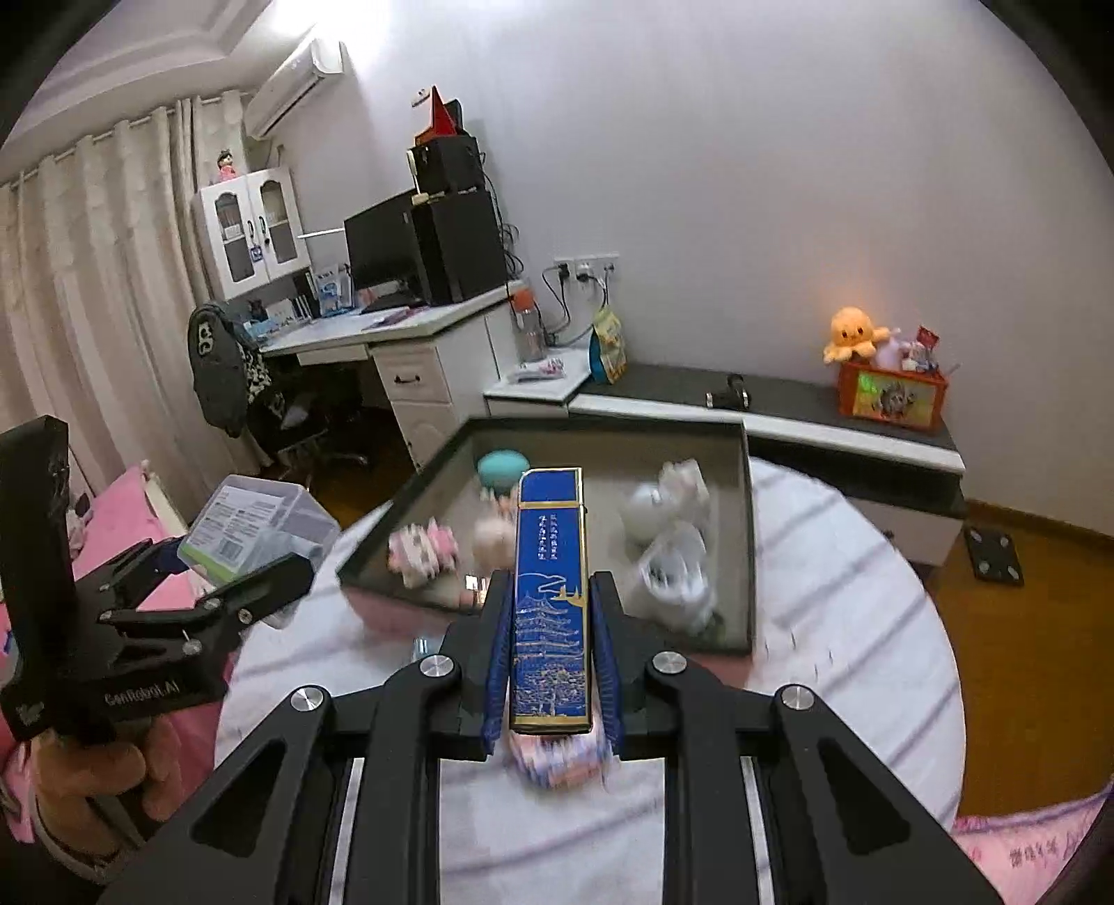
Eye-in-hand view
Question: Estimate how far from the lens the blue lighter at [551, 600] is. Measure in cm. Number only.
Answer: 10.1

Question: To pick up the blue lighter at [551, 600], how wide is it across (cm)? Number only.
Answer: 1.8

